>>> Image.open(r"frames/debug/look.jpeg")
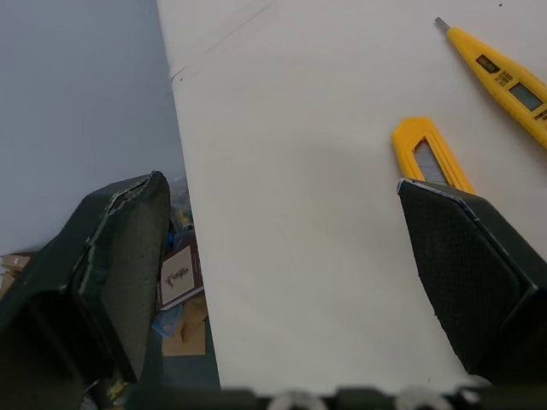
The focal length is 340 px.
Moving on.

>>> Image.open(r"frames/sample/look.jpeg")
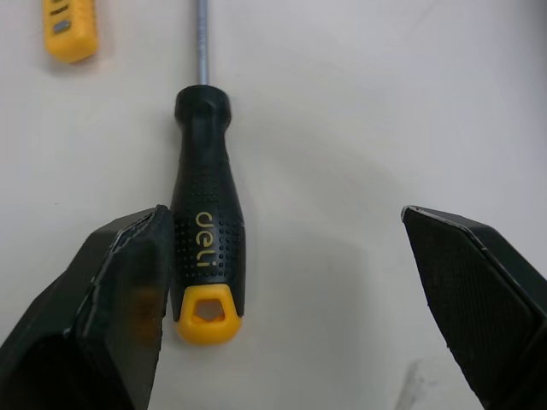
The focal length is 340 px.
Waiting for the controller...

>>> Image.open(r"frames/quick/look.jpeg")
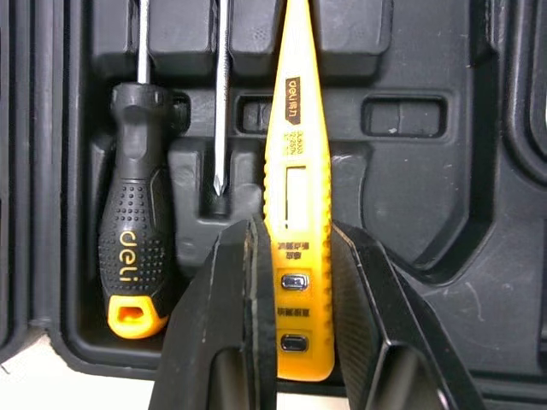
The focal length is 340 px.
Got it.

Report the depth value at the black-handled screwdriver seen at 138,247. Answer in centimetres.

10.2

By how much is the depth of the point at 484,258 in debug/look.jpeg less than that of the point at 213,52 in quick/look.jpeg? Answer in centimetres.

3.6

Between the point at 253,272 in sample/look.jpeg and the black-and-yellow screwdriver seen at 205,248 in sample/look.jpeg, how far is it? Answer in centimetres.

2.1

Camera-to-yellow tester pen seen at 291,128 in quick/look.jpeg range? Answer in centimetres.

9.5

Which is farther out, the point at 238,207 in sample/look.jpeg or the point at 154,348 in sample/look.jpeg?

point at 238,207 in sample/look.jpeg

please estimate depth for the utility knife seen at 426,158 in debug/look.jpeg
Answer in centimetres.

20.0

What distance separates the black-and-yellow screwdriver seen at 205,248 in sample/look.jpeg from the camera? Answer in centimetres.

10.6

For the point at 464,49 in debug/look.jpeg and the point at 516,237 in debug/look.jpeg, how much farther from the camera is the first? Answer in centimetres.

15.1

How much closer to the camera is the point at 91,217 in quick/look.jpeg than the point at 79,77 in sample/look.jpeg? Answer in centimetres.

2.5

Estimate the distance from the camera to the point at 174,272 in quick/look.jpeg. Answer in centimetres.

11.0

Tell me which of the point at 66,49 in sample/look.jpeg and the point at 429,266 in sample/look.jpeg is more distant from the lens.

point at 66,49 in sample/look.jpeg

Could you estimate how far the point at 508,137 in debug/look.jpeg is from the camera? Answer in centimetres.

18.0

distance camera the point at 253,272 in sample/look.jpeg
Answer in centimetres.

11.7

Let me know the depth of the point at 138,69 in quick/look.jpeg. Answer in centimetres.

10.6

